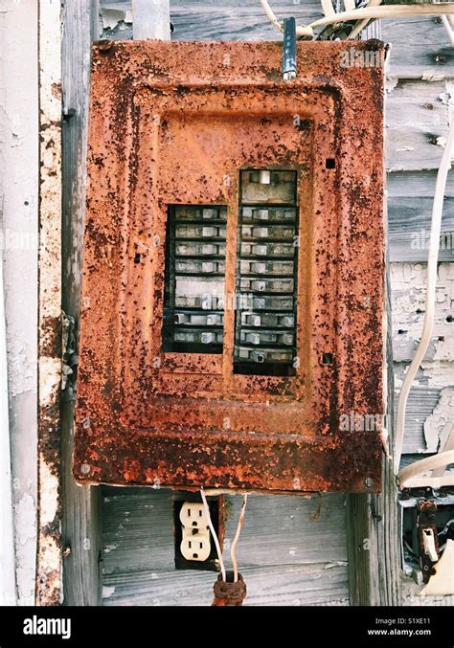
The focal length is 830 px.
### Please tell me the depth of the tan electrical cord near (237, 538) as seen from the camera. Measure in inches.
42.7 inches.

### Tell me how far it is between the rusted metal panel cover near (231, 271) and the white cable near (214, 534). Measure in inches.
13.4 inches.

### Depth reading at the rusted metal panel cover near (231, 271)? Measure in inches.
41.2 inches.

